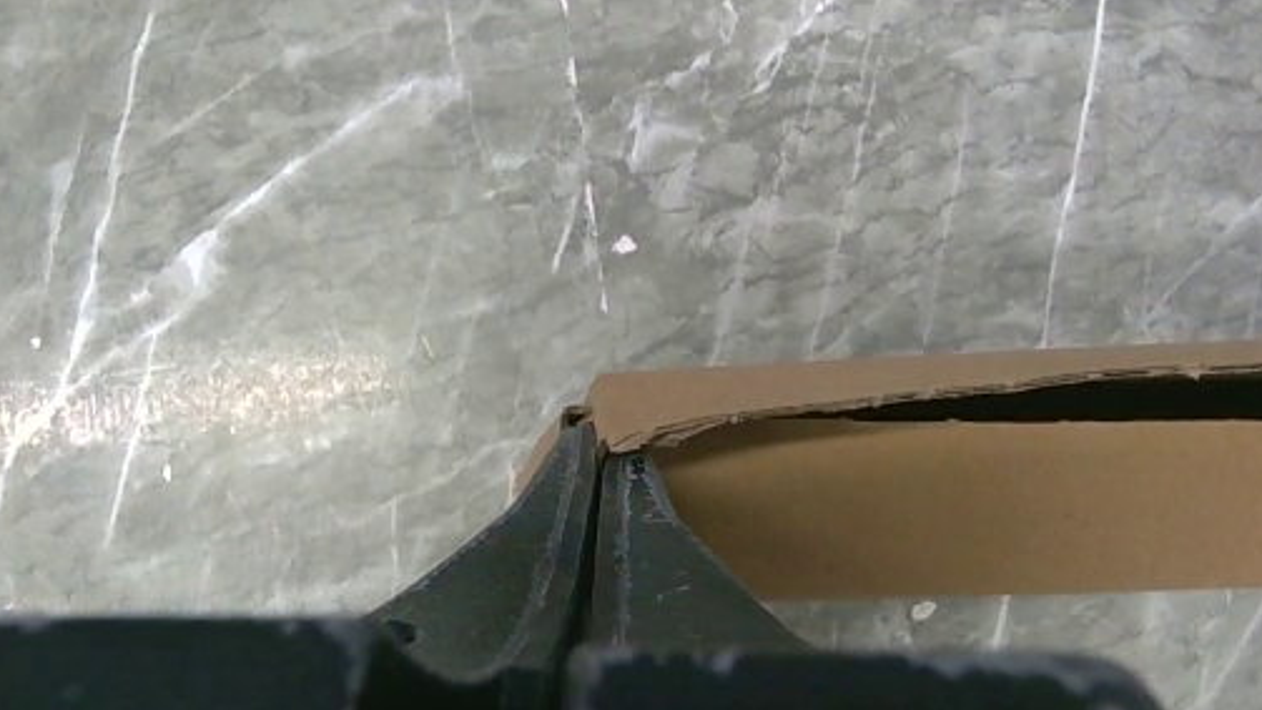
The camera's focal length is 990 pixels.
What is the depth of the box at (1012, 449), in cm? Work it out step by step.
True size ~ 4.3 cm
Edges: (1009, 355), (1017, 593)
Size in the image = sqrt((1017 - 1009)**2 + (593 - 355)**2) = 238 px
Distance = focal length * true size / size in the image = 990 * 4.3 / 238 = 17.9 cm
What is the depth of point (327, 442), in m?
0.274
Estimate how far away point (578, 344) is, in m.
0.290
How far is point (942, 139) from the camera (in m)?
0.322
